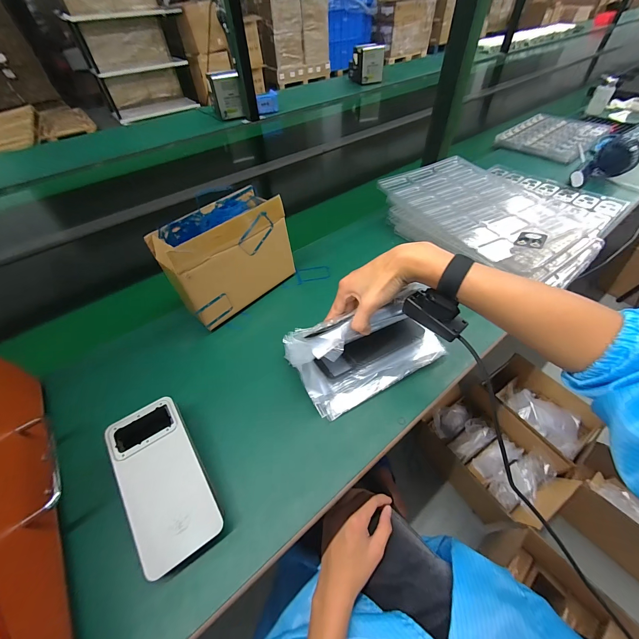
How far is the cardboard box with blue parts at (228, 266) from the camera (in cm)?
47.0
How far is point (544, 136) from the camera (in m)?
0.89
